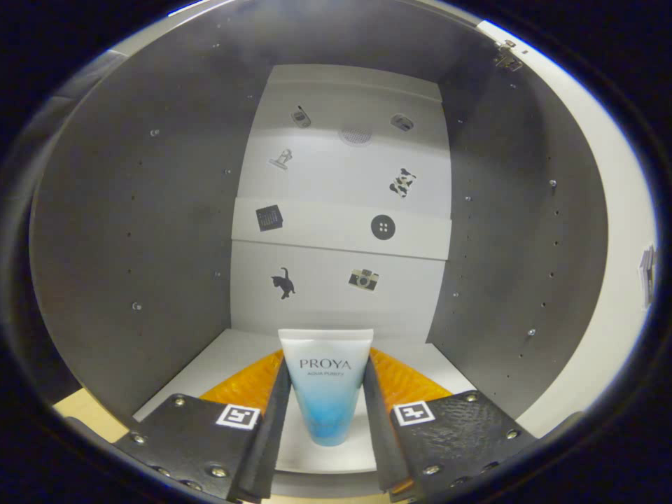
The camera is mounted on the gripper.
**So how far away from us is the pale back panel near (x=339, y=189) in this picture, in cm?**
The pale back panel near (x=339, y=189) sits about 34.0cm away.

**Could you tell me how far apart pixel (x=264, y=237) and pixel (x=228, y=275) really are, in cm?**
Approximately 9.0cm.

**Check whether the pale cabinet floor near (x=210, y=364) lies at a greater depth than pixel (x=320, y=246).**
No.

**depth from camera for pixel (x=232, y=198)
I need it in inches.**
About 12.6in from the camera.

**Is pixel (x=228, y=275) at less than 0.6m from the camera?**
Yes.

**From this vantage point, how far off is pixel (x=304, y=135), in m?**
Approximately 0.335m.

